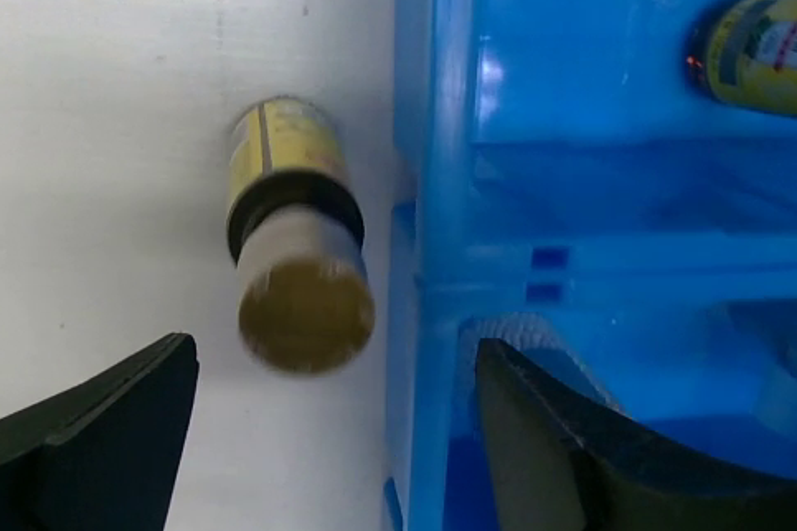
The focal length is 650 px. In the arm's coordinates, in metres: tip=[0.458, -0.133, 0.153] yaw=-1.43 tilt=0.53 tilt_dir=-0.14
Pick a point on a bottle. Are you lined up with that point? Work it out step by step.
Bottle: pixel (294, 248)
Going straight down, the gripper lands at: (332, 351)
Gap right in the image ~ -0.008 m
Gap up in the image ~ 0.028 m
Image right, in the arm's axes = (cos(yaw), sin(yaw)) = (cos(-1.43), sin(-1.43)) = (0.140, -0.990)
Image up, in the arm's axes = (-sin(yaw), cos(yaw)) = (0.990, 0.140)
Move = gap right * image right + gap up * image up = -0.008 * (0.140, -0.990) + 0.028 * (0.990, 0.140) = (0.027, 0.012) m
Target = tip + move = (0.458, -0.133) + (0.027, 0.012) = (0.485, -0.121) m
Distance to move = sqrt(0.027**2 + 0.012**2) = 0.030 m
Lined up (within 0.02 m)? 0.030 >= 0.02, so no
